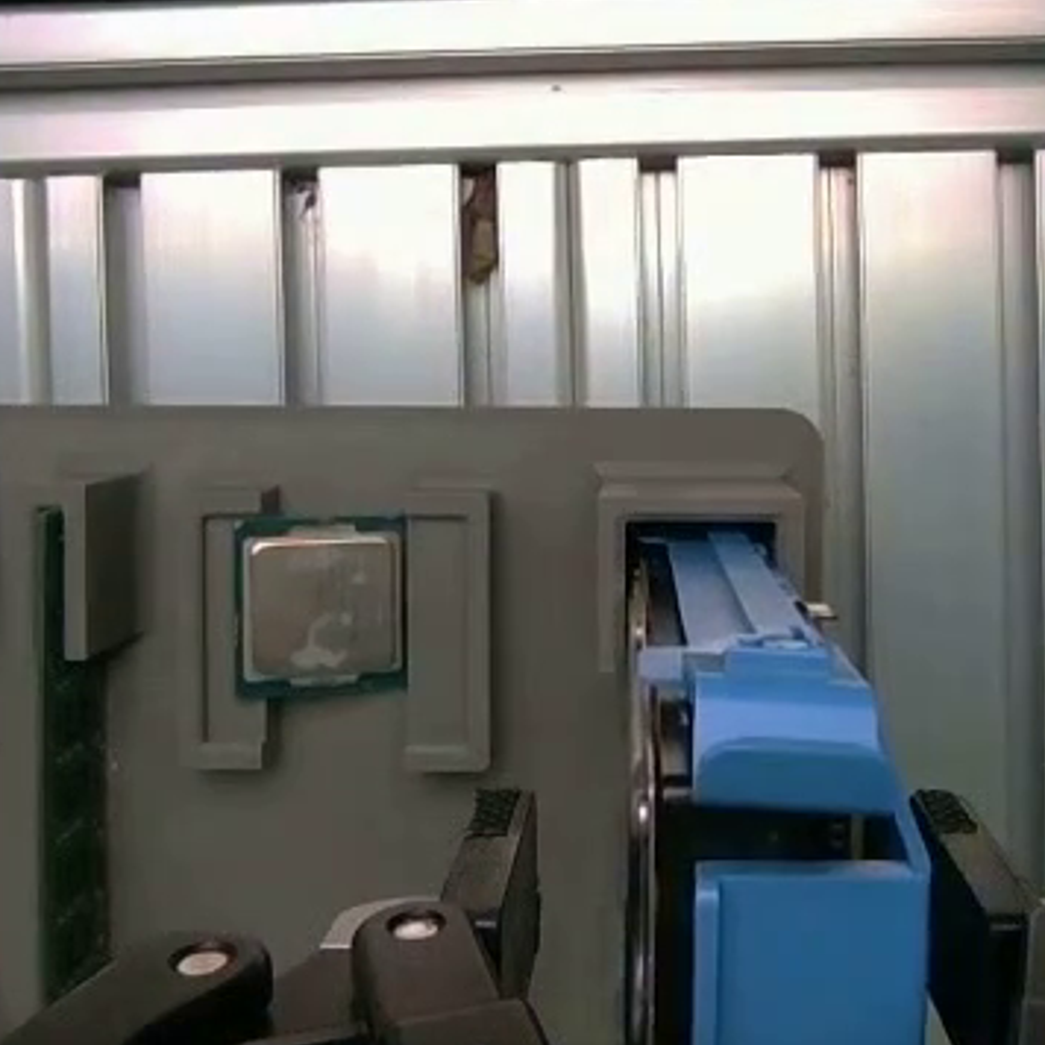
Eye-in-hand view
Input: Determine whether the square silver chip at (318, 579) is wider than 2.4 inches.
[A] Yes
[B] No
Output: [B]
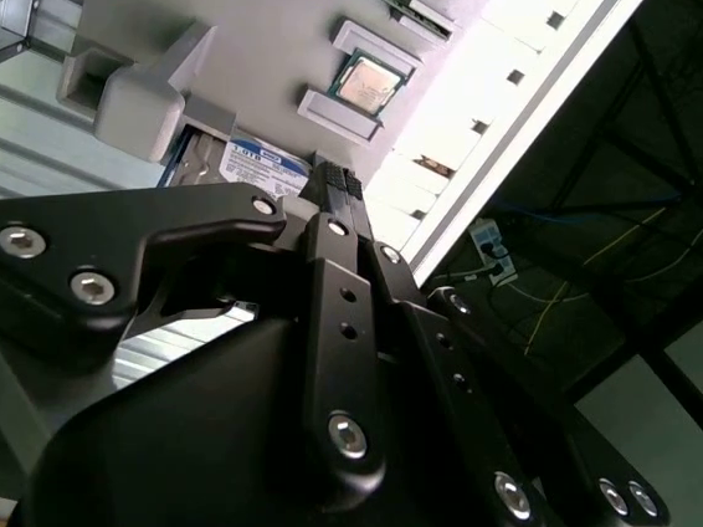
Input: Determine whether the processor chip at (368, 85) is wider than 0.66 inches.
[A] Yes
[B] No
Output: [A]
